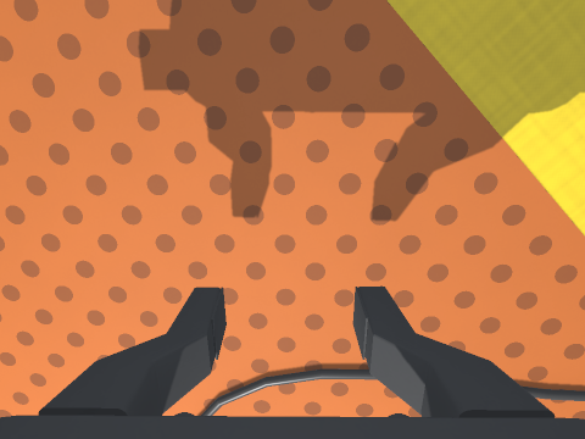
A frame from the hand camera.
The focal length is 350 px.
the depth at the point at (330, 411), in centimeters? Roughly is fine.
16 centimeters
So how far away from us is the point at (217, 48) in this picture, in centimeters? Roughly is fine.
11 centimeters
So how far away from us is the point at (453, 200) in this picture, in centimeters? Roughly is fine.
13 centimeters
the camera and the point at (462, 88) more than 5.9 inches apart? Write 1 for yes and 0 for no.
0
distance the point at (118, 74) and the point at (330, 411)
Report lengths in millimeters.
161 millimeters
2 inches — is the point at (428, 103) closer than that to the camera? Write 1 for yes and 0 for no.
0
